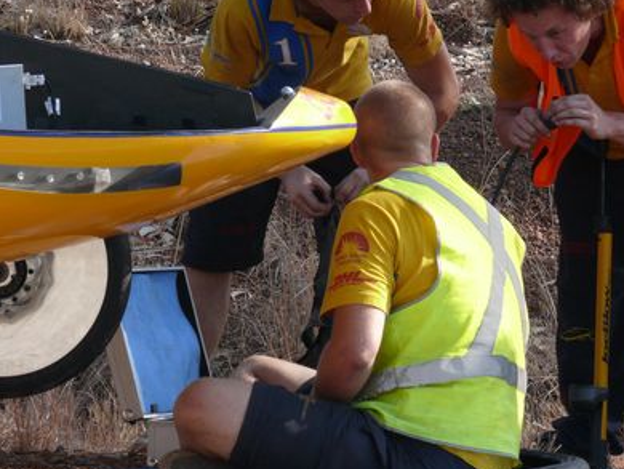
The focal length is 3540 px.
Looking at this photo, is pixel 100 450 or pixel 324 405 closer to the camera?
pixel 324 405

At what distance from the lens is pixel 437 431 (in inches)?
346

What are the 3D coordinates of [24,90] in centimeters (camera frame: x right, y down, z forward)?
(-78, -39, 957)

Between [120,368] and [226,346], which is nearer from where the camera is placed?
[120,368]

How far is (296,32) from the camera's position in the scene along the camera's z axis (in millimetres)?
10673

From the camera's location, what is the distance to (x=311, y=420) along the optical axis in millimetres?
8749

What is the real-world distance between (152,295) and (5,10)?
23.0 ft

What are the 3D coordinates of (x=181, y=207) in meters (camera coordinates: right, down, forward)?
(-0.34, -0.07, 9.29)

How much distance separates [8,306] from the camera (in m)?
10.2

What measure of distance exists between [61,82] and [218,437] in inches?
53.4

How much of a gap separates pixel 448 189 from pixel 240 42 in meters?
2.05

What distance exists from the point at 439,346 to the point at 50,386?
1.77 m

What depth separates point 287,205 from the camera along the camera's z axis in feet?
52.3

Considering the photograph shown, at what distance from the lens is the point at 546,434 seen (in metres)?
11.0

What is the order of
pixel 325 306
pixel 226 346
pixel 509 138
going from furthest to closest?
pixel 226 346, pixel 509 138, pixel 325 306

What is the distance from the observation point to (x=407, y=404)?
8.83 metres

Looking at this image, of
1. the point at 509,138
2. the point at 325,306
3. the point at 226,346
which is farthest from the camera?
the point at 226,346

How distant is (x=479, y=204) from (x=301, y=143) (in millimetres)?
520

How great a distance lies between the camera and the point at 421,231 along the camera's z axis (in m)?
8.72

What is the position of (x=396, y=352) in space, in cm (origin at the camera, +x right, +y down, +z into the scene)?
(21, 29, 882)

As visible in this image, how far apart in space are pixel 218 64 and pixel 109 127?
1146 mm

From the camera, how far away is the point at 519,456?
9351mm

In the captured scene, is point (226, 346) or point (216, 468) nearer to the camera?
point (216, 468)
